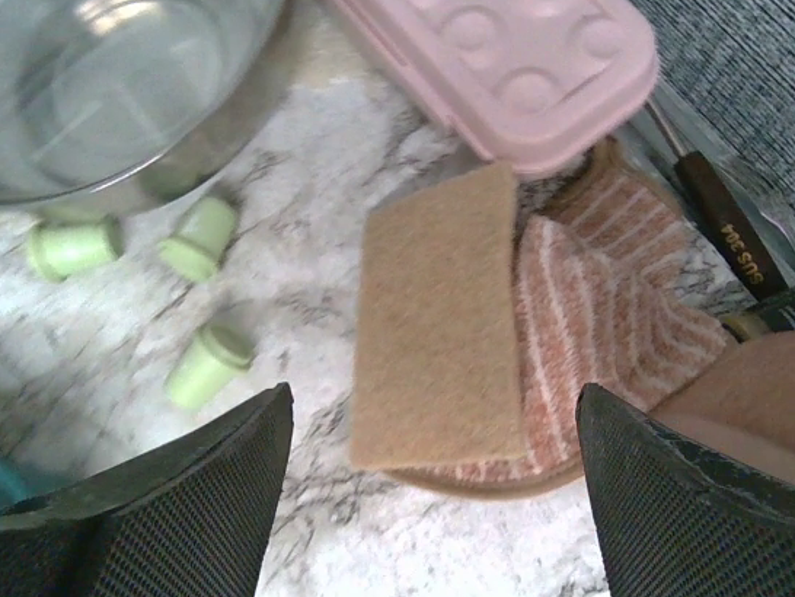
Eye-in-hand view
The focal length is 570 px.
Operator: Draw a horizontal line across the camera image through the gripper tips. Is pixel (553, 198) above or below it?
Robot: above
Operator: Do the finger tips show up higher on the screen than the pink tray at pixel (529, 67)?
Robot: no
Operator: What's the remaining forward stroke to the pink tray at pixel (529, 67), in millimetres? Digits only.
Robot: 207
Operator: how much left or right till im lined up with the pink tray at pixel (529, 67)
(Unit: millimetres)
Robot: 49 to the right
